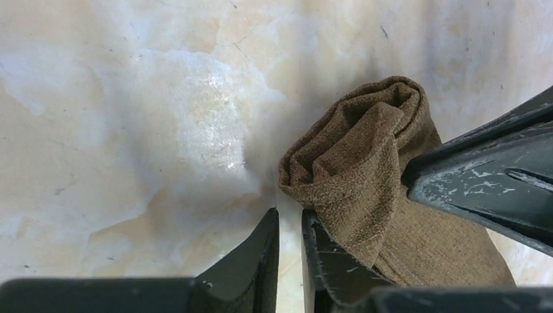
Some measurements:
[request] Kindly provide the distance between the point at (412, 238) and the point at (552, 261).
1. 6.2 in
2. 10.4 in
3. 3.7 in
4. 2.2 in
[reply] 2
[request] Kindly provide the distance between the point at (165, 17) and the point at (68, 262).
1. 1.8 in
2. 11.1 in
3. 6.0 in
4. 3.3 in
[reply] 4
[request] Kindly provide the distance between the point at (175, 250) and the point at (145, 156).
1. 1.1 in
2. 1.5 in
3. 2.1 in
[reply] 2
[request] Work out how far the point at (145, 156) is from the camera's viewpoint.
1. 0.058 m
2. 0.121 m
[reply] 2
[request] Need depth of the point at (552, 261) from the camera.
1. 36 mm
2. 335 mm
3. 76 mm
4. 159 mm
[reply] 2
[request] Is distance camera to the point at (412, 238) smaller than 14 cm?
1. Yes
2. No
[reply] 2
